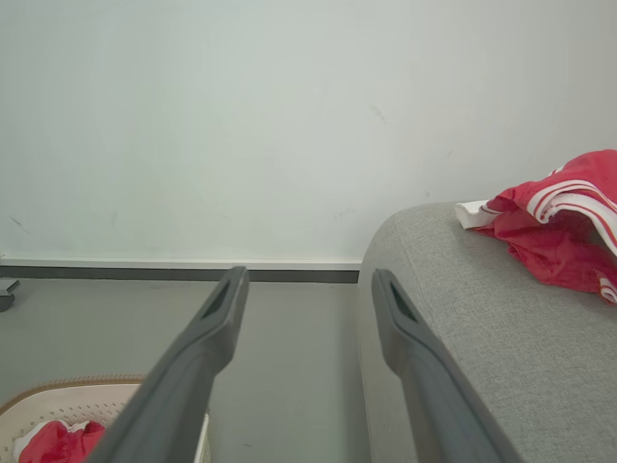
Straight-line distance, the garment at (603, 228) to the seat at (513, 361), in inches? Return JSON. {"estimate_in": 4.5}
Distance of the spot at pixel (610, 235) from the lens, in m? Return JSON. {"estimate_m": 0.215}
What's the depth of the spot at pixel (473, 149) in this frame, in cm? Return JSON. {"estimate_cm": 65.8}
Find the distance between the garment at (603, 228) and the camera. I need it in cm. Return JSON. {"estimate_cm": 21.4}
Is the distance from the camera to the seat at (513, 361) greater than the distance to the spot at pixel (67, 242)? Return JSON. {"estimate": false}
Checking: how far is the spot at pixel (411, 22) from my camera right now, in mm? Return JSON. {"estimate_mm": 564}
